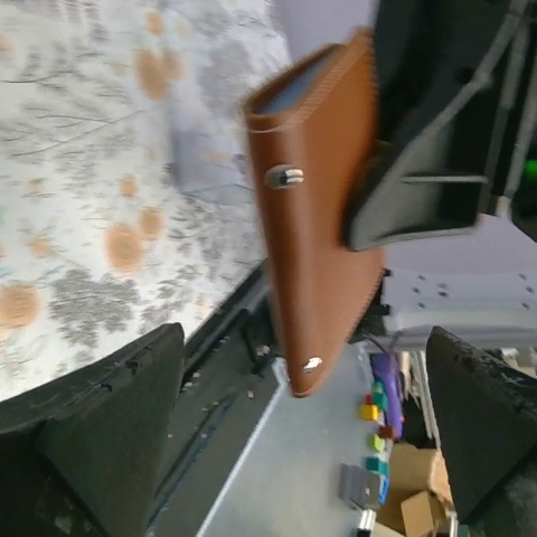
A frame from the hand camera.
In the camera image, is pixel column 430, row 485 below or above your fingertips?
below
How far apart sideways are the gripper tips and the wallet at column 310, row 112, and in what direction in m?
right by 0.003m
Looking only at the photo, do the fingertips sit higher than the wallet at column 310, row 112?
no
